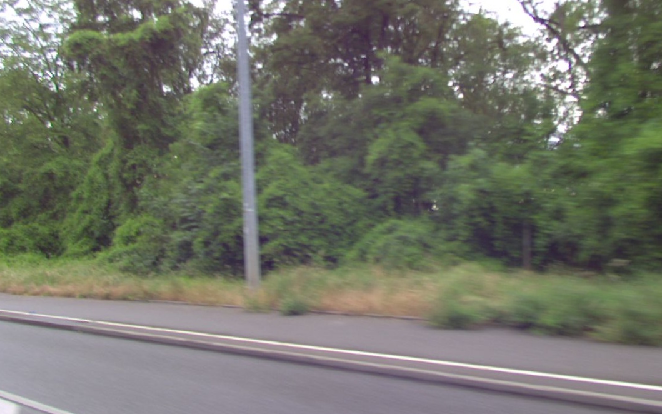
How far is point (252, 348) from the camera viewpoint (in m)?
9.18

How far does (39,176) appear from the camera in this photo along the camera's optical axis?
35762mm

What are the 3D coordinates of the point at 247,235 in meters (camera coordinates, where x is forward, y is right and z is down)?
(17.11, -2.29, 0.77)

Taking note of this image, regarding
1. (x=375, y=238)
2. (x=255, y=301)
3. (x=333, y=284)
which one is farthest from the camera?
(x=375, y=238)

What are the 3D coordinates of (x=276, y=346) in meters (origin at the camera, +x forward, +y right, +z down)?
(9.14, -0.81, 2.02)

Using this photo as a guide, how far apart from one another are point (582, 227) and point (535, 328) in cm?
442

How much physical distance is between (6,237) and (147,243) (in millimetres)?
15027

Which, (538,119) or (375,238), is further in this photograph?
(538,119)

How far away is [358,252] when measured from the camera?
16382mm

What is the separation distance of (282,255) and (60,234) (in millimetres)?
23560

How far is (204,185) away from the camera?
57.3 feet

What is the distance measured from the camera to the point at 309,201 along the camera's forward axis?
1731 cm

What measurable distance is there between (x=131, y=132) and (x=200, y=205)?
16083 mm

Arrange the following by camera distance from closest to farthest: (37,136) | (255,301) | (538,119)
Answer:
(255,301), (538,119), (37,136)

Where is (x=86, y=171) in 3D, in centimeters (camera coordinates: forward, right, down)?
(3832, -1499, -207)

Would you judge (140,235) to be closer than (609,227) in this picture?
No

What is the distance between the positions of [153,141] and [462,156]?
22.2 meters

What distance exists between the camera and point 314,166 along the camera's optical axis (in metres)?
23.3

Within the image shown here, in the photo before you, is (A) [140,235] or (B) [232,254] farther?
(A) [140,235]

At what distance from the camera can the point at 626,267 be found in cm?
1215

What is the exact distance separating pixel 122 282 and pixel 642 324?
1540cm

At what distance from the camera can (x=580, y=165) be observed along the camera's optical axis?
15.1m

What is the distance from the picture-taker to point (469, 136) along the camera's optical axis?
61.2 ft
